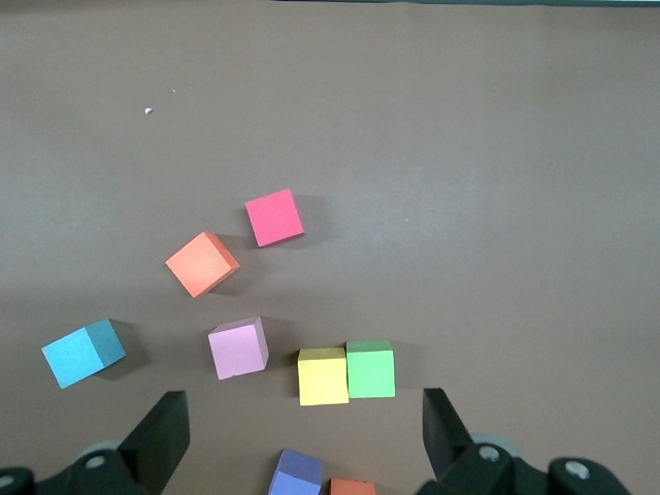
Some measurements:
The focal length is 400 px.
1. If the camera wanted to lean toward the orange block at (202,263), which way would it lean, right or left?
left
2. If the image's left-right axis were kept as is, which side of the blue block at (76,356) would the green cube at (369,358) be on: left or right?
right
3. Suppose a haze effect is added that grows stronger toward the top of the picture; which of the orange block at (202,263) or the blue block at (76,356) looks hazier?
the orange block
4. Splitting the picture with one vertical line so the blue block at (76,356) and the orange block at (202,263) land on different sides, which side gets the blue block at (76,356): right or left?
left
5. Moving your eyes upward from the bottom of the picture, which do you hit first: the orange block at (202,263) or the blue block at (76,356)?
the blue block
